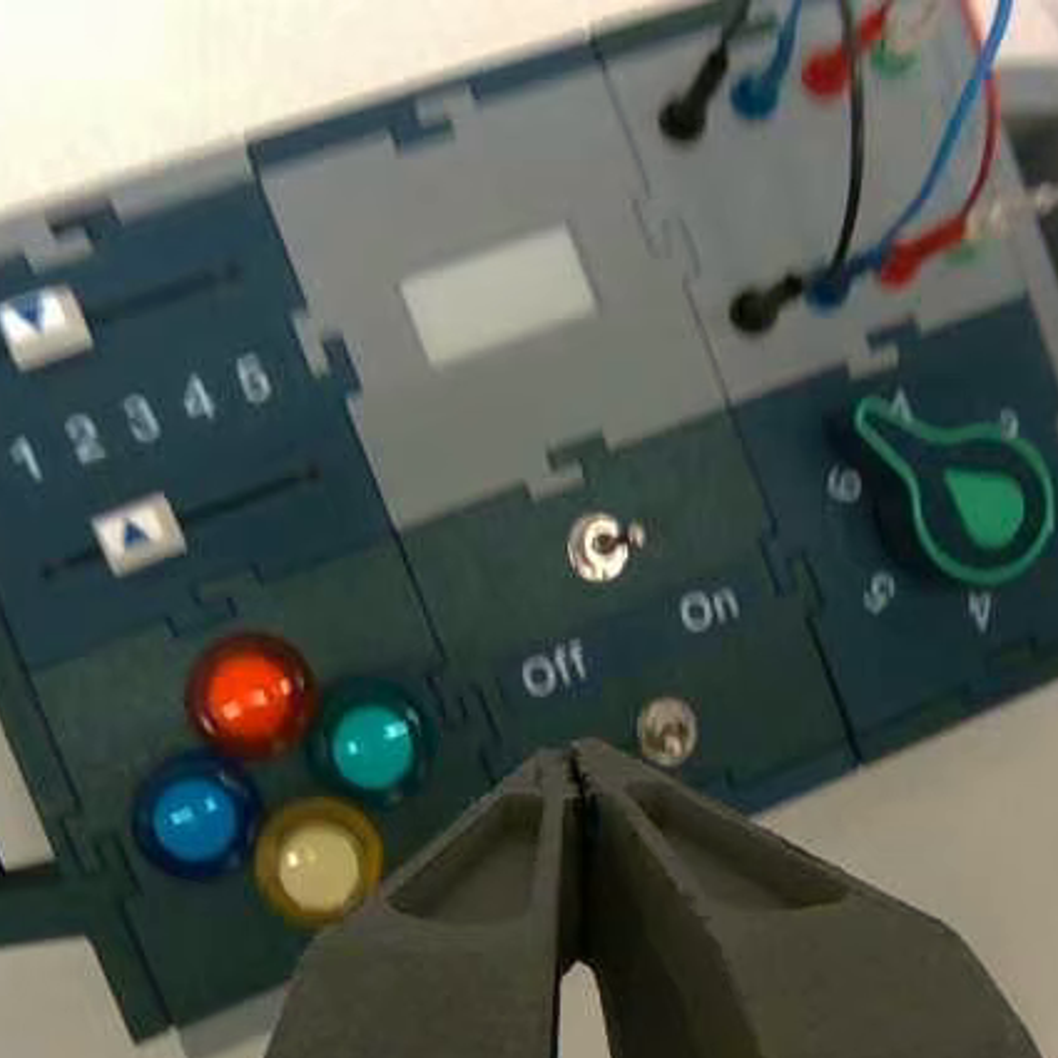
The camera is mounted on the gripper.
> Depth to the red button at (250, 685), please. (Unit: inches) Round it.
11 in
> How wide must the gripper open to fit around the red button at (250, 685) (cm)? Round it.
3 cm
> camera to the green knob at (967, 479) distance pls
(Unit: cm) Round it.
29 cm
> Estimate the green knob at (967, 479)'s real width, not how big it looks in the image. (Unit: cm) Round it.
5 cm
